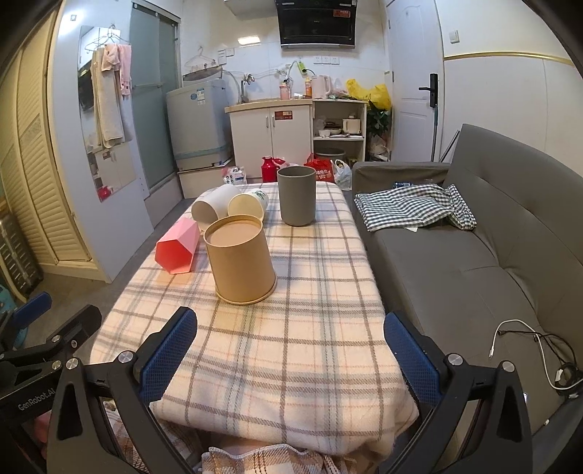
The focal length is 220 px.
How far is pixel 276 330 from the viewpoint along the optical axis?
0.799 feet

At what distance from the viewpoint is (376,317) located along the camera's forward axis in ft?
0.812

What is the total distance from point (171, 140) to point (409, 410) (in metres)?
2.246

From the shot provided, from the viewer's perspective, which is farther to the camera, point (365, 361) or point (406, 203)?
point (406, 203)

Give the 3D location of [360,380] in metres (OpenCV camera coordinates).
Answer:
(0.067, 0.134, 0.184)

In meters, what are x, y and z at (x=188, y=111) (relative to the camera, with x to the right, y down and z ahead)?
(-0.885, -1.146, 1.522)

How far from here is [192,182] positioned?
1.925m

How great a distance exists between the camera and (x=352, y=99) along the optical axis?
1.649 meters

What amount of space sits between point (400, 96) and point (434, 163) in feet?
3.325

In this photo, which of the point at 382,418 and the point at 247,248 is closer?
the point at 382,418

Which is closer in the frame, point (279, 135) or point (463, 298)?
point (463, 298)

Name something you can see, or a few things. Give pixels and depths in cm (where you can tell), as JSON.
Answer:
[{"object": "white cable", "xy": [539, 346]}, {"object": "sofa", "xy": [473, 276], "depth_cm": 53.2}]

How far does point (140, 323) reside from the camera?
0.801 feet

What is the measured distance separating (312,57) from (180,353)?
2459 millimetres

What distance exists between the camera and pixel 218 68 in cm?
162.8

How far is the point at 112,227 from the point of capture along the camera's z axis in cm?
106.4

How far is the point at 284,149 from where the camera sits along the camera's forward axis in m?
1.840

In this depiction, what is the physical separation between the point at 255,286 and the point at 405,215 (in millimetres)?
761
